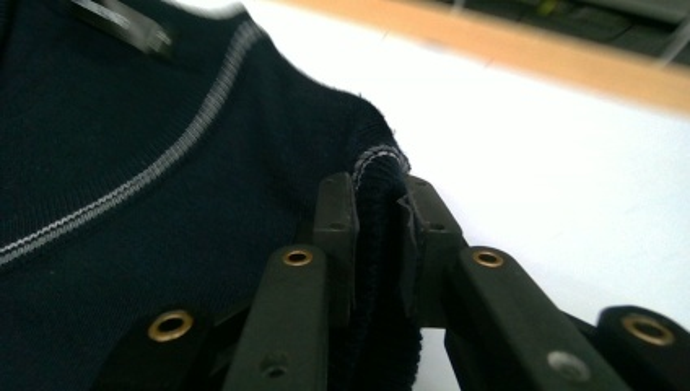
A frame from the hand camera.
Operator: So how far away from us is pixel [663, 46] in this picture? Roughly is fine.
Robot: From where the picture was taken, pixel [663, 46] is about 1.20 m away.
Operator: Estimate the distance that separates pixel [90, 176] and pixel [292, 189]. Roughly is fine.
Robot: Going straight from pixel [90, 176] to pixel [292, 189] covers 0.11 m.
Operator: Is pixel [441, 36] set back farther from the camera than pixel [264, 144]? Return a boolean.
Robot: True
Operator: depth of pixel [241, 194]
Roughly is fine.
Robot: The picture puts pixel [241, 194] at a depth of 0.18 m.
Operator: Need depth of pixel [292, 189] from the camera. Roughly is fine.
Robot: The camera is separated from pixel [292, 189] by 0.18 m.
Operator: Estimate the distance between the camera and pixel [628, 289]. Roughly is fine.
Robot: Pixel [628, 289] lies at roughly 0.16 m from the camera.
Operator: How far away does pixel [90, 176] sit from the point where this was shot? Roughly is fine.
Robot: The z-distance from the camera to pixel [90, 176] is 0.18 m.
